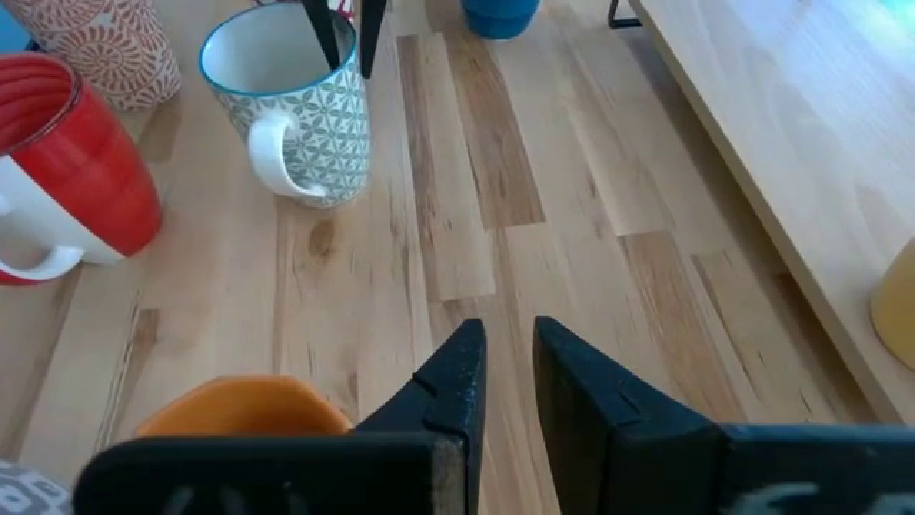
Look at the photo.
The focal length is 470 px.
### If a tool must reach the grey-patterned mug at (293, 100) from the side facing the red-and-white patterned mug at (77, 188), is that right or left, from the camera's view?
left

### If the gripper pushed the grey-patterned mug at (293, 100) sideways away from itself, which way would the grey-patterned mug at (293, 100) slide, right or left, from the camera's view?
left

